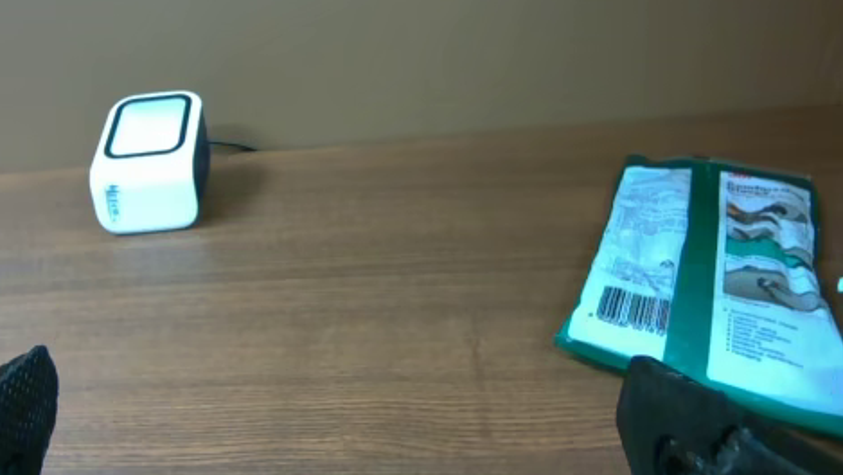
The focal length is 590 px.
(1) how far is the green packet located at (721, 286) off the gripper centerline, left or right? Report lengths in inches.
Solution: 9.0 right
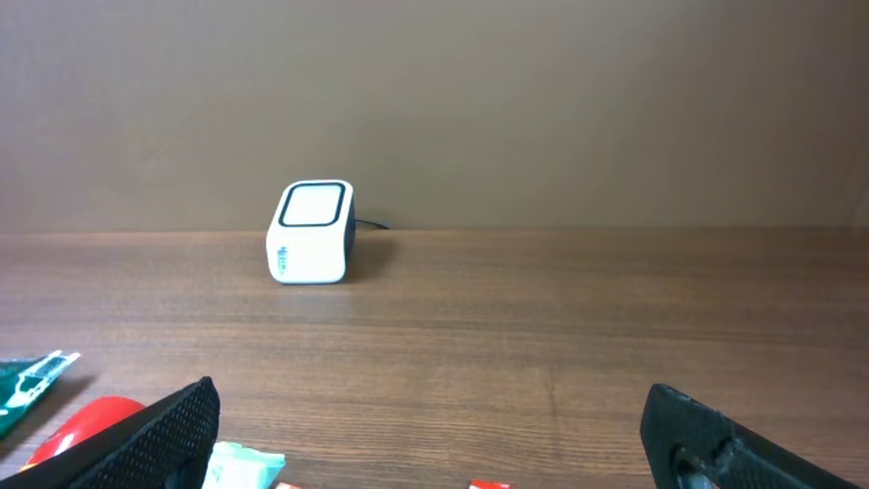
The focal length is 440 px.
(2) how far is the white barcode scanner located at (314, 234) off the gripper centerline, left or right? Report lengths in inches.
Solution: 5.2 left
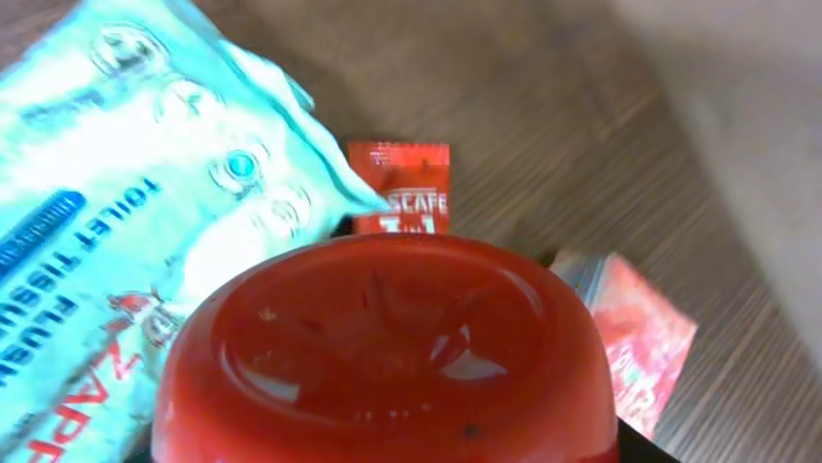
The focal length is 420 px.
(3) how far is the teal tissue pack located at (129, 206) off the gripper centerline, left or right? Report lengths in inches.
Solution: 2.5 left
